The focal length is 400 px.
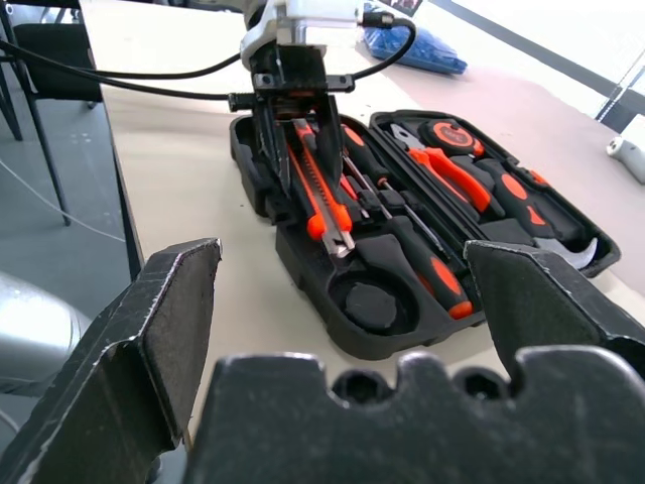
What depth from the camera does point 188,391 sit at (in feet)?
0.240

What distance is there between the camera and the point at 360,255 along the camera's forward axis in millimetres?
271

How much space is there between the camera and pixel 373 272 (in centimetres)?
26.7

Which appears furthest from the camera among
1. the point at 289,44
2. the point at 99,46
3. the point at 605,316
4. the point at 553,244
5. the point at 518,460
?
the point at 99,46

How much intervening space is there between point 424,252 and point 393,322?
0.207 feet

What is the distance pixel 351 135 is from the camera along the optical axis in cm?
37.3

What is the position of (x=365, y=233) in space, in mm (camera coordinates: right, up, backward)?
(35, 4, -300)

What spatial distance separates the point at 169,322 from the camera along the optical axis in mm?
66

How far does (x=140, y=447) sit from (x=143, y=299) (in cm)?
2.3

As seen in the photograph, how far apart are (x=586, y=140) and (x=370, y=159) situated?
479 mm

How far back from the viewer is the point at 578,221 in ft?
1.176

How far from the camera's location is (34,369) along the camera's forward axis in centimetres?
36.3

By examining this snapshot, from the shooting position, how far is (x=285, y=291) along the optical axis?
258 millimetres

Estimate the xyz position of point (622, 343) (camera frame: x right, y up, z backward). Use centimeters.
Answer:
(4.5, -1.6, -5.8)

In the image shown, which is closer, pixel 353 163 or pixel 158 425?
pixel 158 425

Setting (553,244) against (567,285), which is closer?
(567,285)

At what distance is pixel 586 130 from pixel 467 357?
2.009 feet

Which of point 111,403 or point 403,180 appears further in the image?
point 403,180

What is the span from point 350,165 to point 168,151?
0.154m

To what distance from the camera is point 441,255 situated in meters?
0.297

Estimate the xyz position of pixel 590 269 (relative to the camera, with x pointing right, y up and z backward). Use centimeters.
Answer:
(22.5, -2.6, -32.6)

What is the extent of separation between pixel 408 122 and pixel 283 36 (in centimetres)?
23.8

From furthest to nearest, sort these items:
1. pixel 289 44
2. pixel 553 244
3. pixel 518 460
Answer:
pixel 553 244, pixel 289 44, pixel 518 460
